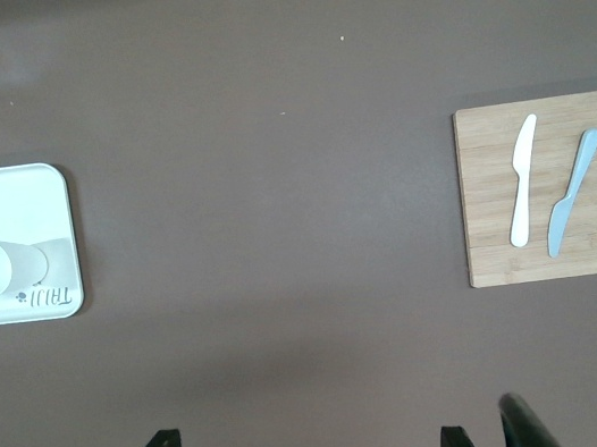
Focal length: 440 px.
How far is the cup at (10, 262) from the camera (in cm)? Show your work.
Physical size ≈ 6.2 cm
Edge pixels: (10, 243), (10, 291)
Size in pixels = 291 - 243 = 48 px
Depth = focal length × physical size / size in pixels = 440 × 6.2 / 48 = 56.8 cm
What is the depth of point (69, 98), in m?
0.608
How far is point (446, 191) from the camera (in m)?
0.600
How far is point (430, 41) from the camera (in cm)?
58.4
